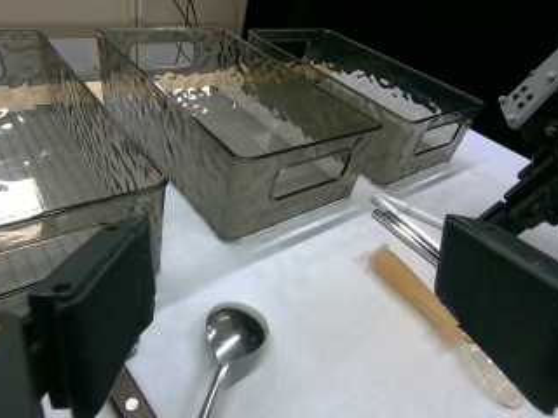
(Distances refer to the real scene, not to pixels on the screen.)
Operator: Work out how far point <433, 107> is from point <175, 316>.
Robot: 40.6 centimeters
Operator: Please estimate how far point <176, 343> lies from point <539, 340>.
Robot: 18.7 centimeters
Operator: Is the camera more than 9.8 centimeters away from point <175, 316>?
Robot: yes
